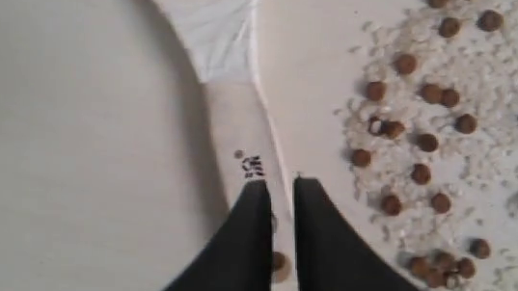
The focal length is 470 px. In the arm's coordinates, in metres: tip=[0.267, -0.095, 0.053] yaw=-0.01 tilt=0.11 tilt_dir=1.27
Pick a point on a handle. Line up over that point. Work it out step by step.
Handle: at (248, 155)
Spot straight below the gripper: (274, 125)
Offset right in the picture ~ -0.011 m
Offset up in the picture ~ -0.012 m
Picture right, in the arm's axes = (cos(yaw), sin(yaw)) = (cos(-0.01), sin(-0.01)) = (1.000, -0.010)
Picture up, in the arm's axes = (-sin(yaw), cos(yaw)) = (0.010, 1.000)
Move = offset right * picture right + offset up * picture up = -0.011 * (1.000, -0.010) + (-0.012) * (0.010, 1.000) = (-0.011, -0.012) m
New position = tip + move = (0.267, -0.095) + (-0.011, -0.012) = (0.256, -0.107) m
Distance to move = sqrt((-0.011)**2 + (-0.012)**2) = 0.016 m
Already lined up (within 0.02 m)? 0.016 < 0.02, so yes
